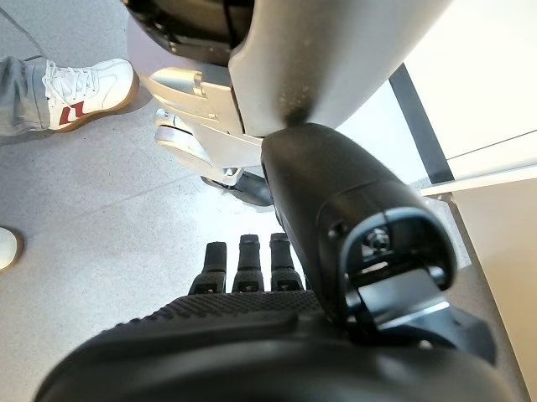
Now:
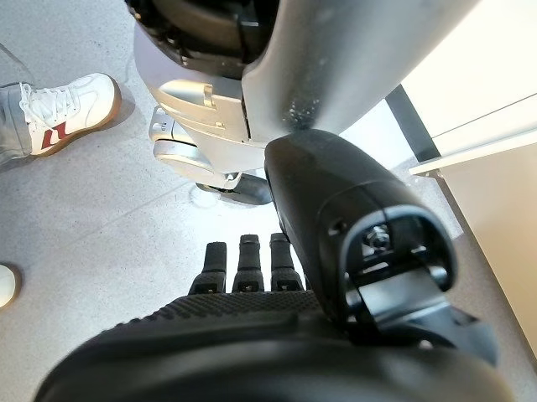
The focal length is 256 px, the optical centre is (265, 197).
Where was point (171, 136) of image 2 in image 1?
[173, 124]
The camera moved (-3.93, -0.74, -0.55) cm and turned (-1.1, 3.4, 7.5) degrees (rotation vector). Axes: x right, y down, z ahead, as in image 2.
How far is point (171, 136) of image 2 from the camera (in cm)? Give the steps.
In image 1: (173, 124)
Lens distortion: small
With the camera's turn undone = (173, 124) rotated by (1.1, -3.4, -7.5) degrees = (146, 131)
Shift in x = 146 - 171 = -25 px
Pixels from centre = 146 - 265 = -119 px
Depth = (focal length * move right - pixels from centre * move ahead) / shift = (256 * (-3.93) - (-119) * (-0.55)) / (-25) = (-1006.08 - 65.45) / (-25) = -1071.53 / (-25) = 42.9 cm
